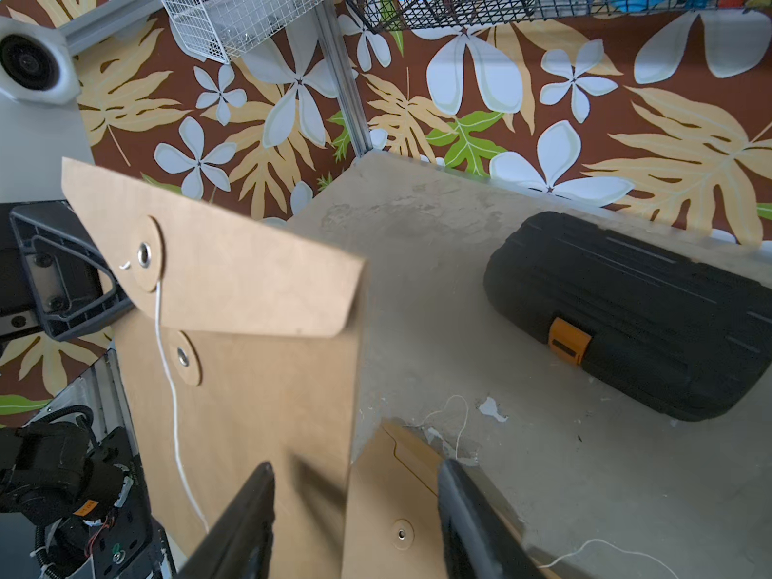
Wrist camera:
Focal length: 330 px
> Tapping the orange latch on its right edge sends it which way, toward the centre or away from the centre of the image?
Toward the centre.
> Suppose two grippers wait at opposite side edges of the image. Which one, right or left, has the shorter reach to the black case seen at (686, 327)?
Right.
